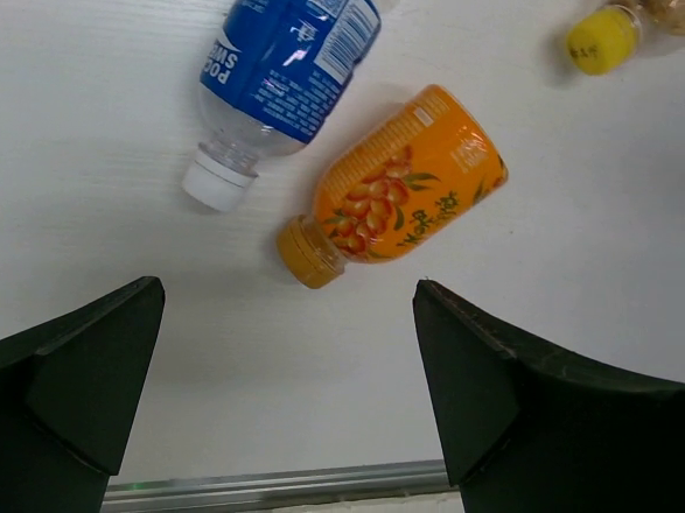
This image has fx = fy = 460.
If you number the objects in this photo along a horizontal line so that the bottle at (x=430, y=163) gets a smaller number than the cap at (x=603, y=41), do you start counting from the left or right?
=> Left
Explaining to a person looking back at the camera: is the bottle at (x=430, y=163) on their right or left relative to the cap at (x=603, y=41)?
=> Right
